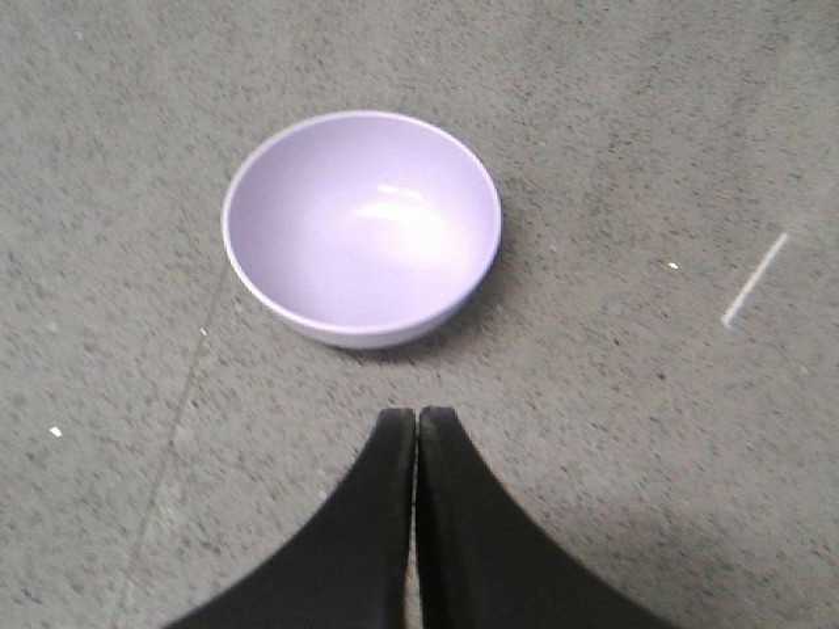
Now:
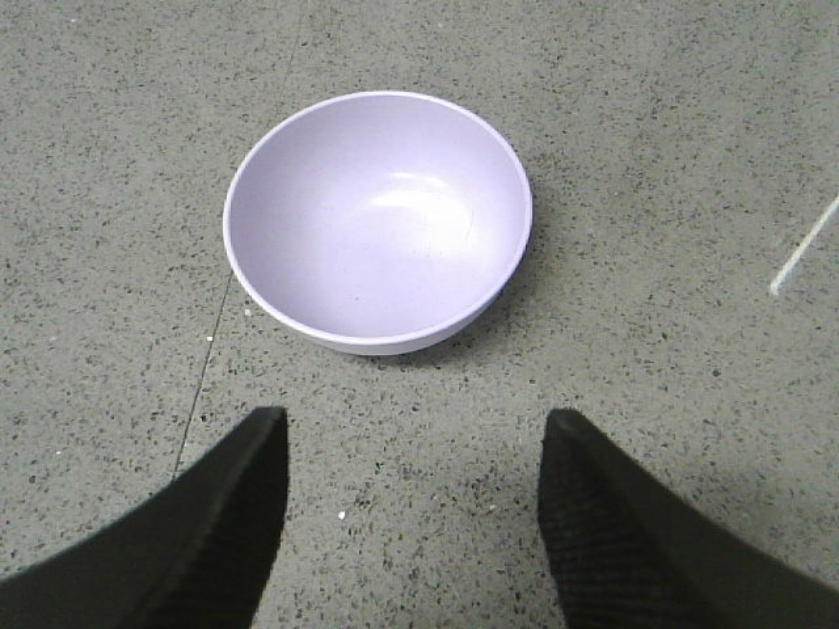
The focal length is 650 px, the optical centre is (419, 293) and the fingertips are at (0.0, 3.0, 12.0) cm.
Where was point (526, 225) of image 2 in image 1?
[494, 239]
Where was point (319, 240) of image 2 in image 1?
[308, 243]
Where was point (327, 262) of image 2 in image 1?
[314, 264]
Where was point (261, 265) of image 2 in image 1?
[255, 262]
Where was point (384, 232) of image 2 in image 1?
[368, 240]
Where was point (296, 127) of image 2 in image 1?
[290, 140]
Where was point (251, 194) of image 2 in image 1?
[247, 198]
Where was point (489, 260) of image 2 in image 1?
[460, 267]
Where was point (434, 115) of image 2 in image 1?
[416, 137]
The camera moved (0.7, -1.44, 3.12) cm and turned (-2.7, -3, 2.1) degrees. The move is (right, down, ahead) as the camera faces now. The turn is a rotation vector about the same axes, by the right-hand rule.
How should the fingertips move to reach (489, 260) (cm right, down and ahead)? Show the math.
Match in image 1: (460, 267)
Lens distortion: small
Corrected for the turn = (460, 267) rotated by (2.7, 3, -2.1) degrees = (493, 234)
Parallax in y = 234 − 260 = -26 px
Pixels from centre = 234 − 293 = -59 px
Depth = (focal length × move down − pixels from centre × move ahead) ÷ parallax = (650 × (-1.44) − (-59) × 3.12) ÷ (-26) = (-936 − (-184.08)) ÷ (-26) = -751.92 ÷ (-26) = 28.9 cm
Right of the camera = (x − centre x) × depth ÷ focal length = (489 − 419) × 28.9 ÷ 650 = 3.1 cm
Down from the camera = (y − centre y) × depth ÷ focal length = (260 − 293) × 28.9 ÷ 650 = -1.5 cm
Offset = (right, down, depth) − fingertips = (3.1, -1.5, 28.9) − (0.0, 3.0, 12.0) = (3.1, -4.5, 16.9) cm
Is that point where the fingertips would close? no
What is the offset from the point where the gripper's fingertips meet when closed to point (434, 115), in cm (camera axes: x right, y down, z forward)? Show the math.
Match in image 1: (416, 137)
Lens distortion: small
Corrected for the turn = (416, 137) rotated by (2.7, 3, -2.1) degrees = (444, 104)
Parallax in y = 104 − 115 = -11 px
Pixels from centre = 104 − 293 = -189 px
Depth = (focal length × move down − pixels from centre × move ahead) ÷ parallax = (650 × (-1.44) − (-189) × 3.12) ÷ (-11) = (-936 − (-589.68)) ÷ (-11) = -346.32 ÷ (-11) = 31.5 cm
Right of the camera = (x − centre x) × depth ÷ focal length = (434 − 419) × 31.5 ÷ 650 = 0.7 cm
Down from the camera = (y − centre y) × depth ÷ focal length = (115 − 293) × 31.5 ÷ 650 = -8.6 cm
Offset = (right, down, depth) − fingertips = (0.7, -8.6, 31.5) − (0.0, 3.0, 12.0) = (0.7, -11.6, 19.5) cm
Is that point where the fingertips would close? no
